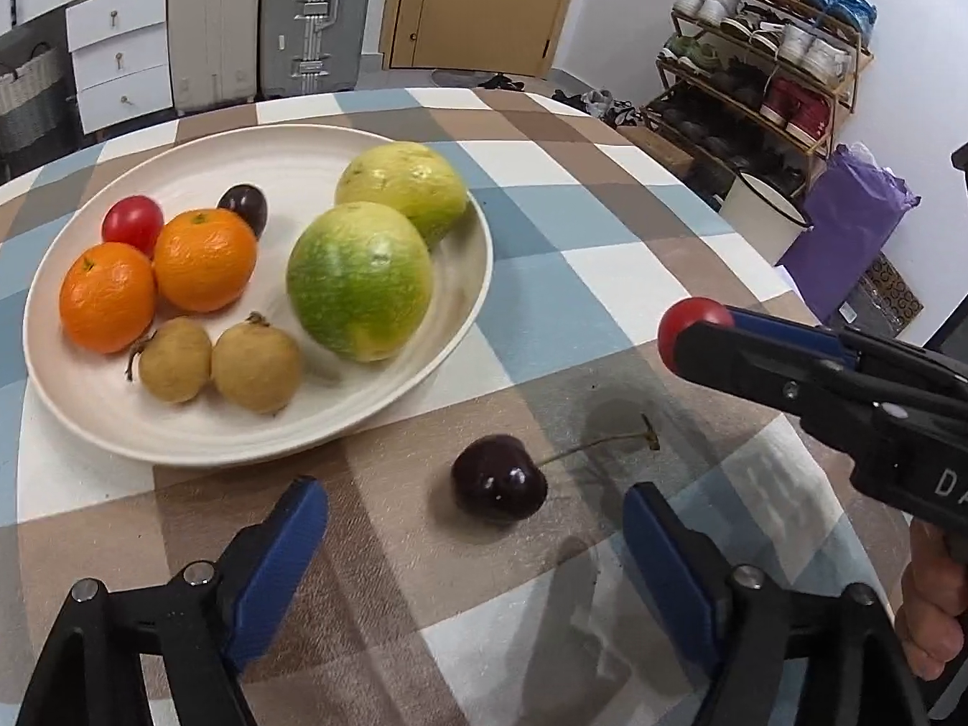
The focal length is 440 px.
**Question:** Seen from the camera, does reaching the red tomato at x=135, y=220 from its left put the hand between the dark cherry at x=498, y=483 and the red tomato at x=135, y=220?
**Answer:** no

**Question:** If you cut the photo in half but wanted to keep the red tomato at x=135, y=220, which half would you keep, left or right?
**Answer:** left

**Question:** If each object's y is its pixel distance from the top edge of the image, which is farther from zero, the dark cherry at x=498, y=483 or the red tomato at x=135, y=220?
**Answer:** the dark cherry

**Question:** Sliding a ruler held flat across the picture from its top edge downward, which of the red tomato at x=135, y=220 or the dark cherry at x=498, y=483 does the ruler reach first?
**Answer:** the red tomato

**Question:** To group a napkin with the white plate at x=295, y=165, which side of the photo, left or right, should it be placed on?
**Answer:** left

